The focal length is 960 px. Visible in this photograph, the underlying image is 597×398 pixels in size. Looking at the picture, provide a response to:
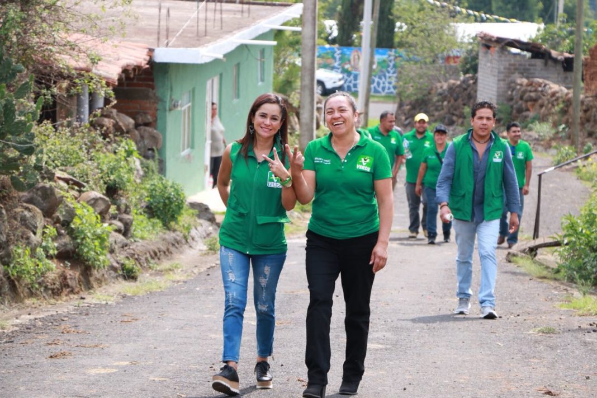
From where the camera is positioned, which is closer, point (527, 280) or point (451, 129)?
point (527, 280)

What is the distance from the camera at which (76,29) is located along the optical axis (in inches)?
416

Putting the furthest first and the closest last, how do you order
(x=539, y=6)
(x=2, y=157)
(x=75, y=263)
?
(x=539, y=6) > (x=75, y=263) > (x=2, y=157)

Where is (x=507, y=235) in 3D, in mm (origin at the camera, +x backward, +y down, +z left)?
(-14578, 559, -3169)

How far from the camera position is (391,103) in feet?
172

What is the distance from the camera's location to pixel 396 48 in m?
58.2

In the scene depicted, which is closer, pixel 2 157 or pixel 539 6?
pixel 2 157

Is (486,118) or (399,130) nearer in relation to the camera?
(486,118)

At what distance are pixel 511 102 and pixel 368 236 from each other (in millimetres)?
33004

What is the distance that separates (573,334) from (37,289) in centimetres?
491

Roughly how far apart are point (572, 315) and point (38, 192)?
530 centimetres

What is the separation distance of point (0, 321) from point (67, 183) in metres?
3.24

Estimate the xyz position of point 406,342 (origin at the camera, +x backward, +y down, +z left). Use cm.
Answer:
(-748, 111, -84)

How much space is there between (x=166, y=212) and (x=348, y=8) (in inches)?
1893

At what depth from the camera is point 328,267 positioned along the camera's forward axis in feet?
18.8

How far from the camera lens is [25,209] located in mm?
9367

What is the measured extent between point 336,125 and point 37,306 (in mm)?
4378

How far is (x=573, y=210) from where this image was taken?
19.6 metres

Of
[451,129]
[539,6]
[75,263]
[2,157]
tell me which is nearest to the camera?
[2,157]

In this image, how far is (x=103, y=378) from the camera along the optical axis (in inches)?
238

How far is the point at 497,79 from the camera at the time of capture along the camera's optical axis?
126 feet

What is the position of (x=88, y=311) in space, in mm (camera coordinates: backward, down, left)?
(-8984, 1048, 1958)

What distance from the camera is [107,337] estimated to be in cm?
761
